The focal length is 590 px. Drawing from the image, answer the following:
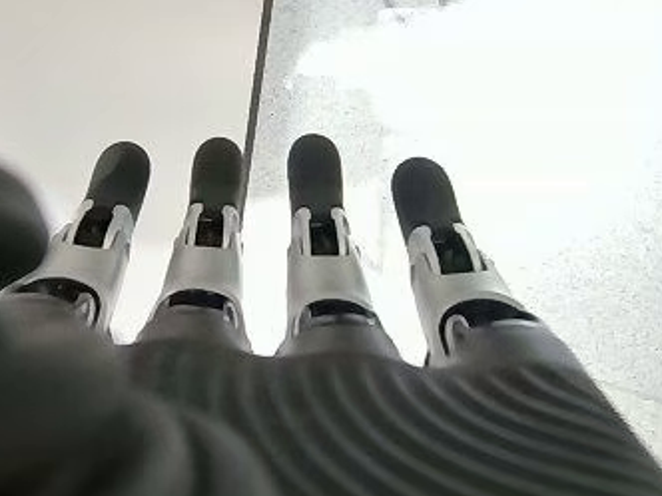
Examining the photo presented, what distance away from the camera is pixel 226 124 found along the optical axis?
0.422m

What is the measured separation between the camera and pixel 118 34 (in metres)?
0.261

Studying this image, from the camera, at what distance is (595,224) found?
533 mm

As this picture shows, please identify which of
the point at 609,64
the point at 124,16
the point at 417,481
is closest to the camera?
the point at 417,481

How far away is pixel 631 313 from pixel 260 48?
1.229 feet

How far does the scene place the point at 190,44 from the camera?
33.4 cm

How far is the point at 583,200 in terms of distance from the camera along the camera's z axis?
52.9 centimetres

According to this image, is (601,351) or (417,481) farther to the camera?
(601,351)

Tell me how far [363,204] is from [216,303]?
486mm

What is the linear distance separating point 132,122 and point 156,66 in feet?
0.120

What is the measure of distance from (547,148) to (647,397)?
0.736ft

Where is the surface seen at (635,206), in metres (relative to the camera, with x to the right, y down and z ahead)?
(0.236, -0.036, 0.520)

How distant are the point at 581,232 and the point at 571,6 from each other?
18.3 centimetres

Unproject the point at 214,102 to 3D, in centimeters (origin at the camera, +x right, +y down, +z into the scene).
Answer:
(-7.9, -10.0, 39.1)

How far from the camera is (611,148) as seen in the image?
509 millimetres

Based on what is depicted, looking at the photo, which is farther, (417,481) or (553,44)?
(553,44)

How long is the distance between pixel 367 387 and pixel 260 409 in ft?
0.039

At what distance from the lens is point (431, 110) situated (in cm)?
53.1

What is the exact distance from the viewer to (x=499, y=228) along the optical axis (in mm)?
555

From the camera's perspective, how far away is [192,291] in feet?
0.307

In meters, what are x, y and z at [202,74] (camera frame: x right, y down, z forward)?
(-0.081, -0.111, 0.361)

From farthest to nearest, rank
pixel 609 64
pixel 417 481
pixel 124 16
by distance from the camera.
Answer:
pixel 609 64
pixel 124 16
pixel 417 481

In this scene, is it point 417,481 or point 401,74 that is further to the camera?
point 401,74
